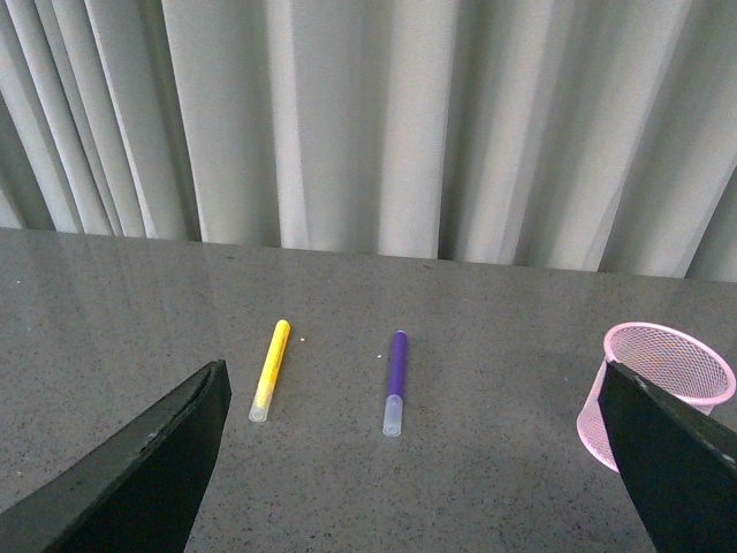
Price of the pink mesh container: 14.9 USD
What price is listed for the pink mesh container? The pink mesh container is listed at 14.9 USD.
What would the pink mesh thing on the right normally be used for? Holding pens and pencils
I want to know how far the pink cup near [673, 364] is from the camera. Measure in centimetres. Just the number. 38.2
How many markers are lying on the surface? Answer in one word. Two
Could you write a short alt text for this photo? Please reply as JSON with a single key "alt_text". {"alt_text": "Two markers and a pink mesh container on a dark grey surface in front of a pale curtain"}
